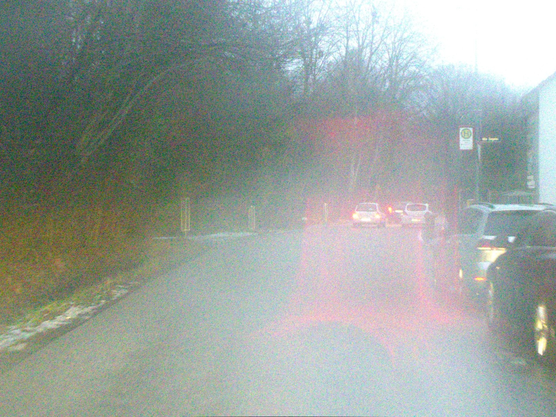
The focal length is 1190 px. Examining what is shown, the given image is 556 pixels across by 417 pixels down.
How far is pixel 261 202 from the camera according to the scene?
189 feet

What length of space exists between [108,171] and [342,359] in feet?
59.9

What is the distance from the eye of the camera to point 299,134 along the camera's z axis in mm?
59514

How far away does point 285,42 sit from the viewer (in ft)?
80.1

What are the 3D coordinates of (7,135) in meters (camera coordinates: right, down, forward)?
(-4.57, -1.22, 20.13)

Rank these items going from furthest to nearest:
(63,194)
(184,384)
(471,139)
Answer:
(471,139), (63,194), (184,384)

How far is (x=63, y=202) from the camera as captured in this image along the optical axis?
2520 centimetres

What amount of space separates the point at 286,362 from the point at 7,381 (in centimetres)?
253

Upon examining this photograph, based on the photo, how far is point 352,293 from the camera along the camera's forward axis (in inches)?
714

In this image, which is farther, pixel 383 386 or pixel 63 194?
pixel 63 194

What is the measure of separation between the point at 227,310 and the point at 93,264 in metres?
14.3

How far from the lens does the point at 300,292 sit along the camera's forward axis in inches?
714

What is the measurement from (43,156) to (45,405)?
45.2 feet

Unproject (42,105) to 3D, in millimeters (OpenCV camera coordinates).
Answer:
(-4215, -1838, 21294)

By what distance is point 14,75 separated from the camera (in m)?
19.4

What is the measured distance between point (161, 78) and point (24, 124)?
6736 millimetres

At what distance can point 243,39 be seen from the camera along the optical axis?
2369cm

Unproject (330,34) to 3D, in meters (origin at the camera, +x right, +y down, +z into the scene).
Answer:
(1.06, -3.45, 23.74)

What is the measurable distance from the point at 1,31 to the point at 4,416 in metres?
11.0

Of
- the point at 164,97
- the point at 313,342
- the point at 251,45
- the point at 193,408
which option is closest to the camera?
the point at 193,408

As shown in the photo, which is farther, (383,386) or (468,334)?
(468,334)

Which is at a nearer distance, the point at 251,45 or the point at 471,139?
the point at 251,45

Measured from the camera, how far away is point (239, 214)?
53.0 m
